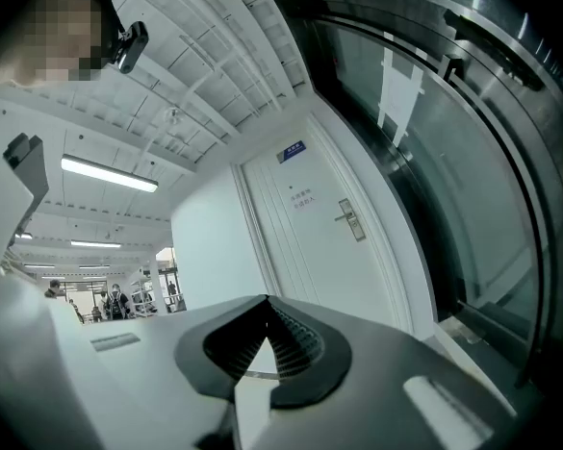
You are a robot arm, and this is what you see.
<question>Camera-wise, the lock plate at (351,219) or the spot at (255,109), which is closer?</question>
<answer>the lock plate at (351,219)</answer>
